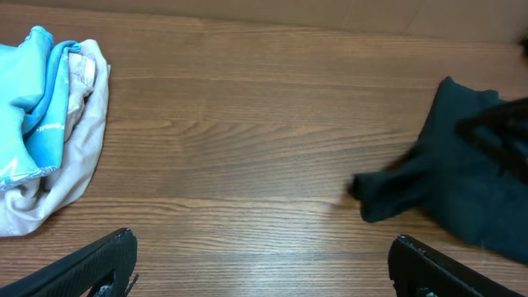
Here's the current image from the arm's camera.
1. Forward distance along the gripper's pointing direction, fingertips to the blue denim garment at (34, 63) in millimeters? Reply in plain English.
Around 265 millimeters forward.
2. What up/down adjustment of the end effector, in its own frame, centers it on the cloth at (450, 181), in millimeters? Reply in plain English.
The gripper should go 153 millimeters down.
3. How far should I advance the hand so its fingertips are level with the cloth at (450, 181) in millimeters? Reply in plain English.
Looks like 278 millimeters.
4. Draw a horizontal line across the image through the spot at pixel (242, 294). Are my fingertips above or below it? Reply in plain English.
In the image, the fingertips are above the spot at pixel (242, 294).
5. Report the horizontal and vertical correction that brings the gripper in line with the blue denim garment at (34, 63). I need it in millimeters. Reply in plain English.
Correction is 281 millimeters left and 24 millimeters up.
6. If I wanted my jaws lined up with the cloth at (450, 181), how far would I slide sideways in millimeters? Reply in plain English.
287 millimeters right, more or less.
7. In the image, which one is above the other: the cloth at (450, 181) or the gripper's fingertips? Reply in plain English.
In the image, the cloth at (450, 181) is above the gripper's fingertips.
